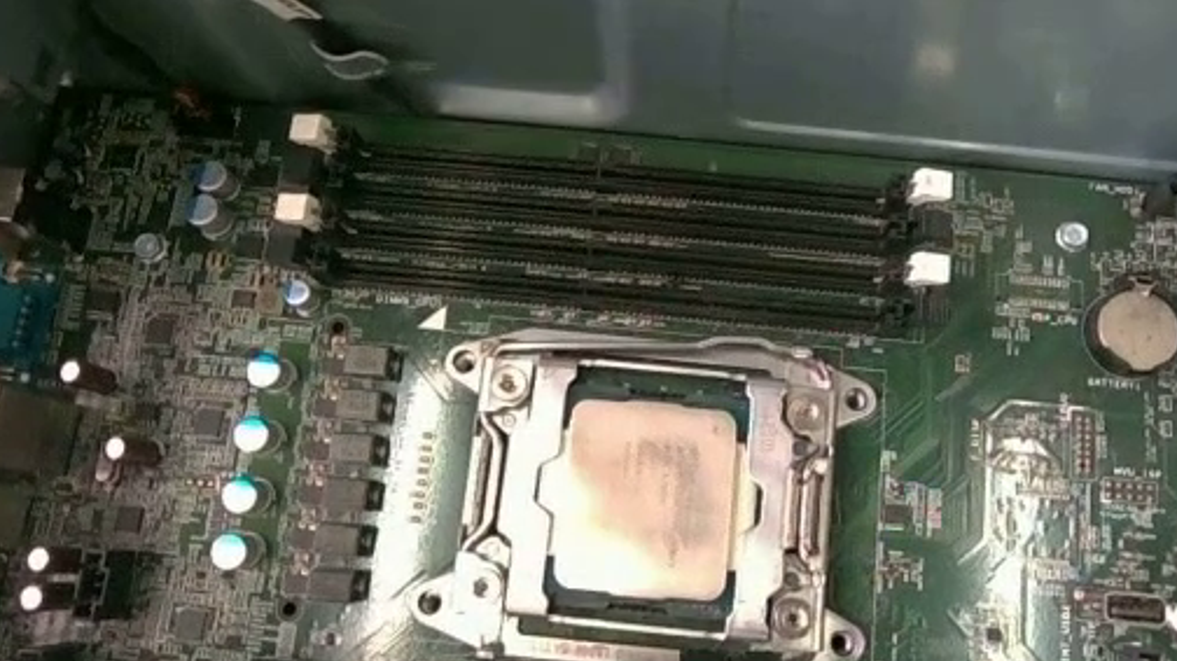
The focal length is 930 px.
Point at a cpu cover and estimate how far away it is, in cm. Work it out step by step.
Pixel: (519, 470)
Edges: (631, 646), (646, 338)
Size in the image = √((646 − 631)² + (646 − 338)²) = 308 px
Actual size ≈ 7.0 cm
Distance = focal length × actual size ÷ size in the image = 930 × 7.0 ÷ 308 = 21.1 cm
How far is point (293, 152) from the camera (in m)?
0.219
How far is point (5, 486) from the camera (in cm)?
20.4
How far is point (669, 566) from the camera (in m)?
0.205
